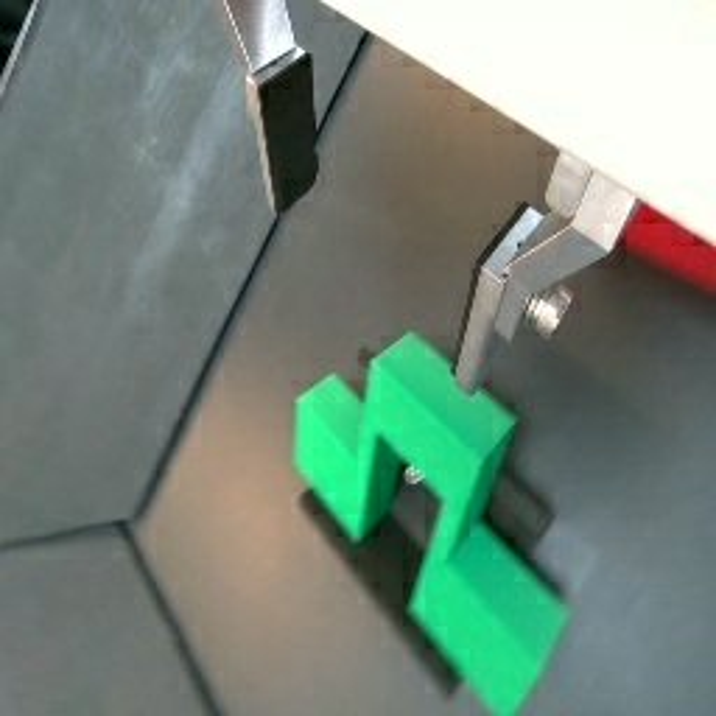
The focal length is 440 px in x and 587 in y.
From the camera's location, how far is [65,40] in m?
0.32

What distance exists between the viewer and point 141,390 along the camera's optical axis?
14.60 inches

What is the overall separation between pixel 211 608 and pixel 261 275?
20.6cm

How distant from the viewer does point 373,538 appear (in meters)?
0.27

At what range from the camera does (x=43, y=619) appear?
1.132 feet

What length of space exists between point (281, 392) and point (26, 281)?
0.703 feet

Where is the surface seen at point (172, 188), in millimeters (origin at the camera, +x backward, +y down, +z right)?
(-351, -102, -144)

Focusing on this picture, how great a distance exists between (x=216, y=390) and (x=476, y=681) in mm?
259

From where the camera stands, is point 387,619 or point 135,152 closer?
point 387,619

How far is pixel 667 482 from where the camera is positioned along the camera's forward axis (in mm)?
221

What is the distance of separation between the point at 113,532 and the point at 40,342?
14.0cm

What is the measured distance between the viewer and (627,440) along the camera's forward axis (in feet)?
0.76

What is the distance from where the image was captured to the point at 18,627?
1.116 feet

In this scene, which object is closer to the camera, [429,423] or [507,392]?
[429,423]

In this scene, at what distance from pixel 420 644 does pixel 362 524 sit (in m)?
0.06

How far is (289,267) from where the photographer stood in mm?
360

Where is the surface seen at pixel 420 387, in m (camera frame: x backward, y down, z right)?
(-0.198, 0.010, 0.032)

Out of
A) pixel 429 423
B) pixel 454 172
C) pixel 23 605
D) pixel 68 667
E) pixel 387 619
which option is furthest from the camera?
pixel 23 605

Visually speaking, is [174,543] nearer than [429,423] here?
No

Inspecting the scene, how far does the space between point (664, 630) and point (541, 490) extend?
0.07 m

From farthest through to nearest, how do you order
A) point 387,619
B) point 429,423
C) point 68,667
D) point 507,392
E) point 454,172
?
1. point 68,667
2. point 454,172
3. point 507,392
4. point 387,619
5. point 429,423

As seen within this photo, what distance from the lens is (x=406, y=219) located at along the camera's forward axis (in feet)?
1.04

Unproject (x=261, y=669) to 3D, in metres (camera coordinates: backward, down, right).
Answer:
(-0.312, 0.169, -0.064)
